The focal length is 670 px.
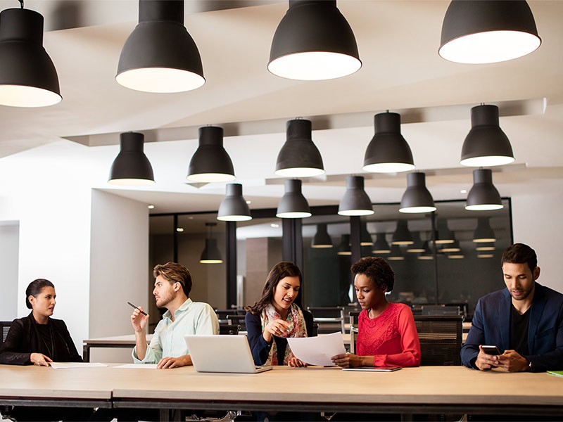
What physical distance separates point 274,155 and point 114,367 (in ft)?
13.6

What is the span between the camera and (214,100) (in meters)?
5.12

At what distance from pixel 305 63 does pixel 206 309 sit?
5.74 ft

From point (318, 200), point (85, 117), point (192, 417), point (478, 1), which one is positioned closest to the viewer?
point (478, 1)

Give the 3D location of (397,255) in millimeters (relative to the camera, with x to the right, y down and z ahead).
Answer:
(1939, 749, 11148)

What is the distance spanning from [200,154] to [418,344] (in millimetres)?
2580

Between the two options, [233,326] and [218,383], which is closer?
[218,383]

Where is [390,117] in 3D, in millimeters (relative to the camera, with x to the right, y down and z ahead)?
(858, -736, 5250)

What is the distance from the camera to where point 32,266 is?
903cm

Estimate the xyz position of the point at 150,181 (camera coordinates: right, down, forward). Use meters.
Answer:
(-1.07, -0.24, 5.48)

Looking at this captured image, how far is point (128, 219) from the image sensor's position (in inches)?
396

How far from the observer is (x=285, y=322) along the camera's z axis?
3.67 meters

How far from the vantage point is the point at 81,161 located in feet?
25.1

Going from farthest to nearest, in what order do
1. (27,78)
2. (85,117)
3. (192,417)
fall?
(85,117), (192,417), (27,78)

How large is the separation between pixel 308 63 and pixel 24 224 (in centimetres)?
724

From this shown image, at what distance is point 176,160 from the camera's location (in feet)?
25.1

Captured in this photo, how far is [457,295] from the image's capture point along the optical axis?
430 inches

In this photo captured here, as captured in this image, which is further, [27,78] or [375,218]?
[375,218]

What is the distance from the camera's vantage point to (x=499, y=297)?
3.52 meters

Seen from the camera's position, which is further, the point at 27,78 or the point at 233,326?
the point at 233,326

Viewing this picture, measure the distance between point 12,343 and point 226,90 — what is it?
2264mm

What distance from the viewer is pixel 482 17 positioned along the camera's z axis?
249cm

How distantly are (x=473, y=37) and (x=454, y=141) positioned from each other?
4.31 metres
